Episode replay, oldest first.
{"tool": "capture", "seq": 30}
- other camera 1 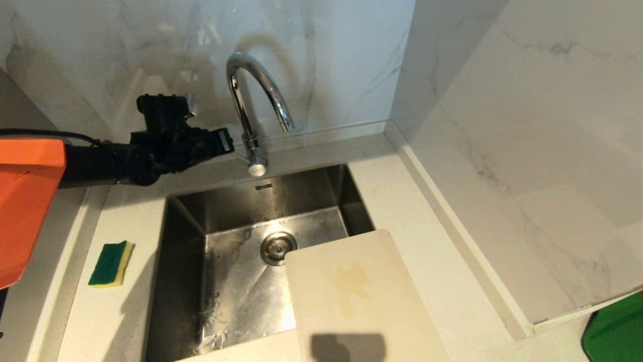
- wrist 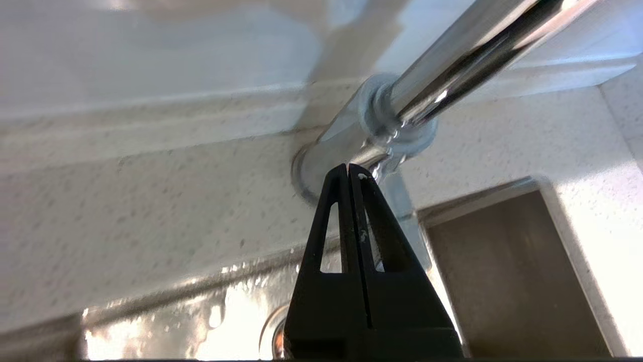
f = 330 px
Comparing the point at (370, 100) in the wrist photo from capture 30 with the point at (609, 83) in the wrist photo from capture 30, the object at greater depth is the point at (609, 83) in the wrist photo from capture 30.
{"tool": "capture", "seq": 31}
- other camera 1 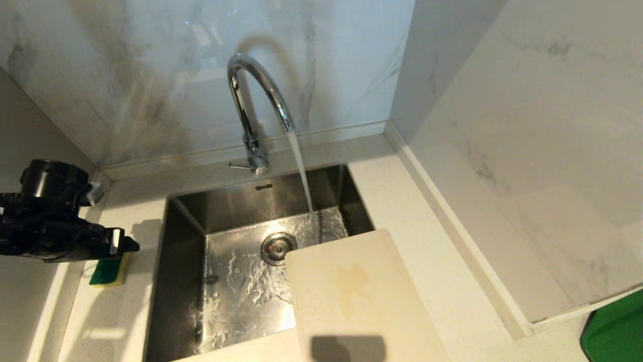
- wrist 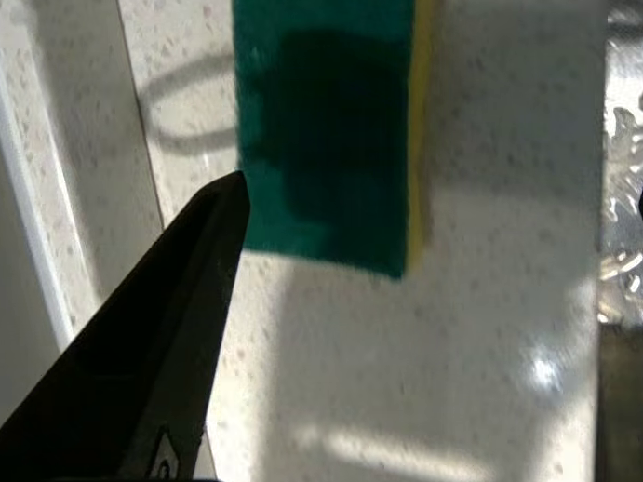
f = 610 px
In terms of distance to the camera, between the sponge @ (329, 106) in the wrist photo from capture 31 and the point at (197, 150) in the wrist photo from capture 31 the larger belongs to the point at (197, 150) in the wrist photo from capture 31.
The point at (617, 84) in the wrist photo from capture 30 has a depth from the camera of 38.1 centimetres.
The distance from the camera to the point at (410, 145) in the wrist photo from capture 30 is 15.6 centimetres.
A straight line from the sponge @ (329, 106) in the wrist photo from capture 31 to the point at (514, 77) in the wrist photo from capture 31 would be 5.6 centimetres long.
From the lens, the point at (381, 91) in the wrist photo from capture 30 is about 15.4 centimetres away.
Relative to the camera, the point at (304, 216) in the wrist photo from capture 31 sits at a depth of 19.0 centimetres.
